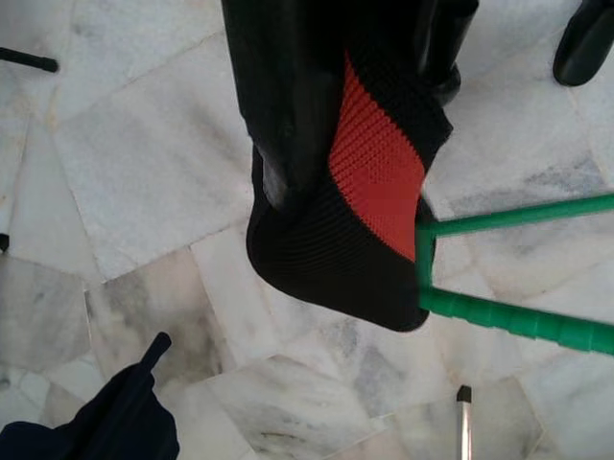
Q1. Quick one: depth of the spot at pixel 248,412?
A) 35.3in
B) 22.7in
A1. A

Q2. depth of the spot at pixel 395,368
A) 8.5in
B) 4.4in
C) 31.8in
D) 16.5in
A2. C

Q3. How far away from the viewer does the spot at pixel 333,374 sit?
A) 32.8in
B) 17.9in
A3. A

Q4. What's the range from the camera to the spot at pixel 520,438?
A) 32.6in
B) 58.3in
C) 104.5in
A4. A

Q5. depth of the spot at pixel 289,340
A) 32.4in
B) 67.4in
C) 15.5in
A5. A

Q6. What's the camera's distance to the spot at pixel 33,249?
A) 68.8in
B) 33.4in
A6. B

